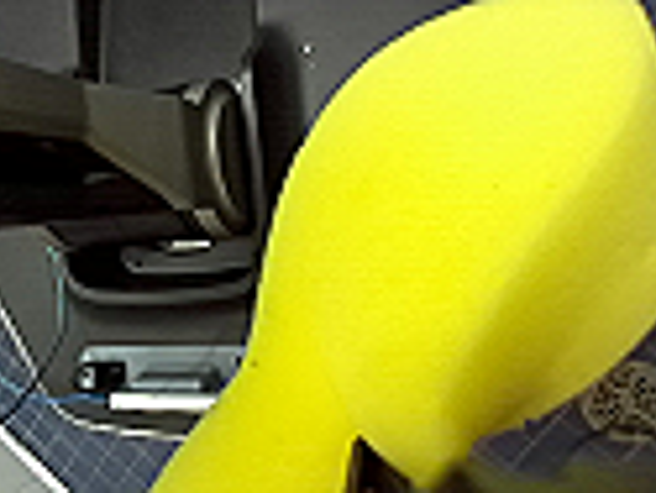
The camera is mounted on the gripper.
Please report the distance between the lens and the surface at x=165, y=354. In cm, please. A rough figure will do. 43 cm
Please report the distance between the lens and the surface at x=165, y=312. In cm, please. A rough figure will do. 43 cm
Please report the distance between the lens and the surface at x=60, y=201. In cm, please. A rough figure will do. 24 cm
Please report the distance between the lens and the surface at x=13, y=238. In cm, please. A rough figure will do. 47 cm
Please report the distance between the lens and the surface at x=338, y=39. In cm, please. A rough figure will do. 39 cm
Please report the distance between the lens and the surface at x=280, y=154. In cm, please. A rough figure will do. 39 cm
